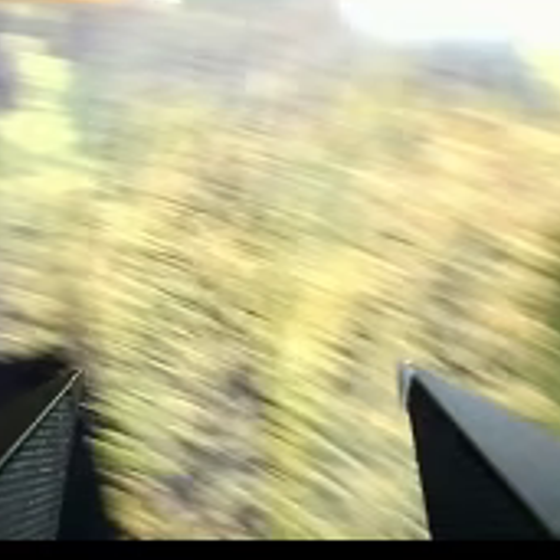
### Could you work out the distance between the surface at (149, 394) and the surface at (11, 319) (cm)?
About 7.8 cm.

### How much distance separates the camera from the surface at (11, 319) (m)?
About 0.380 m.

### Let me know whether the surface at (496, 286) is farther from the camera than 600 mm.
No.

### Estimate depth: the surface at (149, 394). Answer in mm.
About 379 mm.

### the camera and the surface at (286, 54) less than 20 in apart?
Yes.

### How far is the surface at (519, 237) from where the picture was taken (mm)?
About 374 mm.

